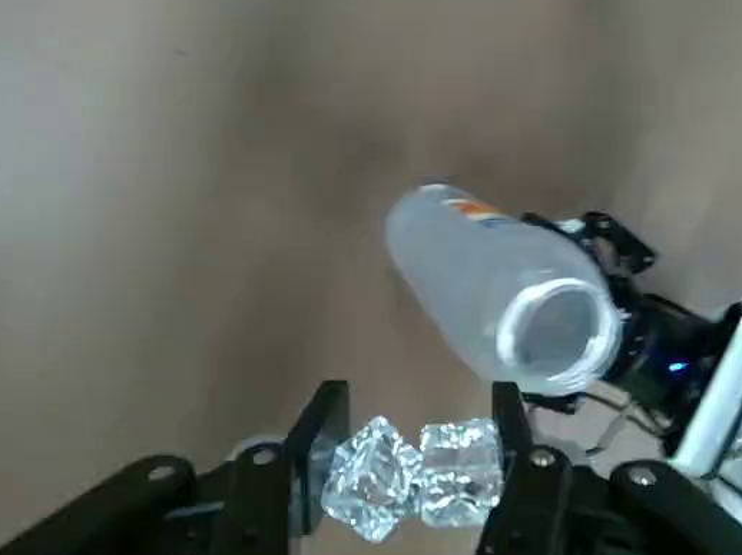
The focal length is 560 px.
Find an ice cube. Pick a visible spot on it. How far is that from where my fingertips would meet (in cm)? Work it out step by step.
Where the fingertips would meet: at (421, 408), depth ~ 15.6 cm
Ice cube: at (463, 464), depth ~ 12.9 cm
Forward = object depth - fingertip depth = 12.9 - 15.6 = -2.7 cm
Right of the fingertips ~ 1.1 cm
Down from the fingertips ~ 0.5 cm
Total distance = sqrt(forward**2 + right**2 + down**2) = sqrt((-2.7)**2 + 1.1**2 + 0.5**2) = 3.0 cm
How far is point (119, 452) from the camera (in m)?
0.440
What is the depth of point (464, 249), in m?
0.326
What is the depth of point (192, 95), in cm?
41.3
